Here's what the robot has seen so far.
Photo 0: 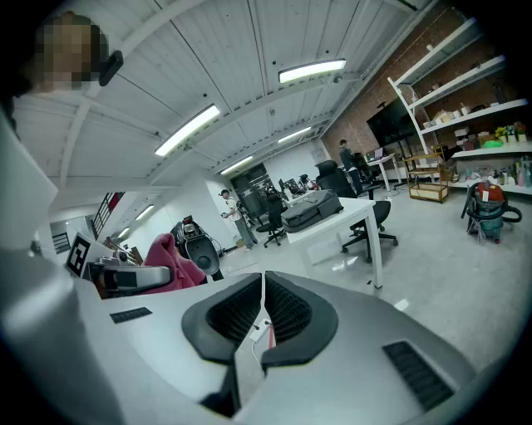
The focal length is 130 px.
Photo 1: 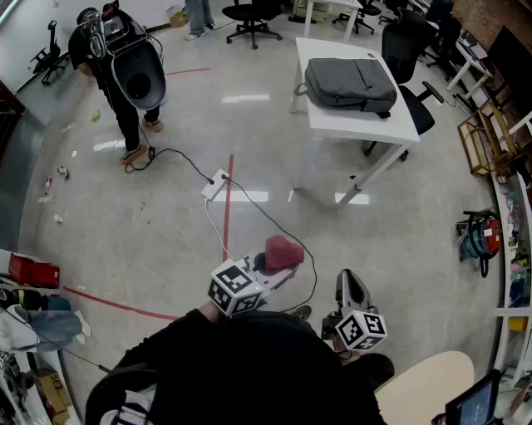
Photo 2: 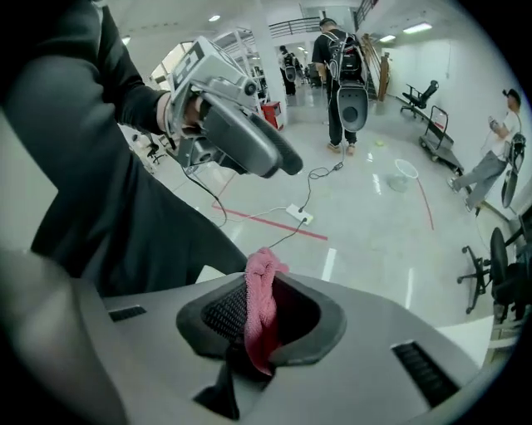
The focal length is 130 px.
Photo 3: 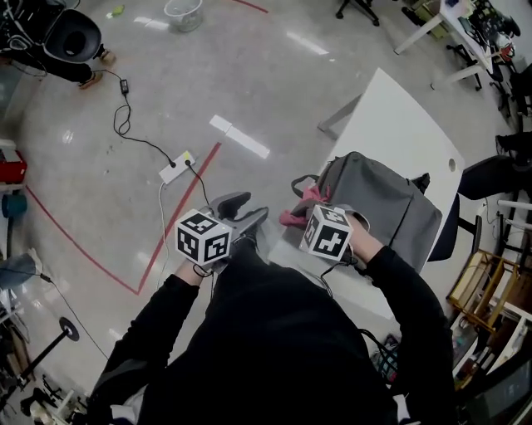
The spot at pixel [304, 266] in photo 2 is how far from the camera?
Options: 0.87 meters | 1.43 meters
0.87 meters

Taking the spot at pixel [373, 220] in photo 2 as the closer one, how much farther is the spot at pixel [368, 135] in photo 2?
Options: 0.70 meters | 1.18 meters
0.70 meters

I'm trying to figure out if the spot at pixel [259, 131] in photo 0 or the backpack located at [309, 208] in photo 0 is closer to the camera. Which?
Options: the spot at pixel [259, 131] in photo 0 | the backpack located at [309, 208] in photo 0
the backpack located at [309, 208] in photo 0

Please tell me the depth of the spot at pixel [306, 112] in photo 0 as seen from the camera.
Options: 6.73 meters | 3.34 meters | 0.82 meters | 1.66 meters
3.34 meters

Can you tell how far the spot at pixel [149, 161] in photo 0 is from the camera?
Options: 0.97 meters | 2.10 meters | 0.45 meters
2.10 meters

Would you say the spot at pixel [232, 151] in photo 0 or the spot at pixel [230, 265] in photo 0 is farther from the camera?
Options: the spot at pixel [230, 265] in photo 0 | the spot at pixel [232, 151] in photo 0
the spot at pixel [232, 151] in photo 0

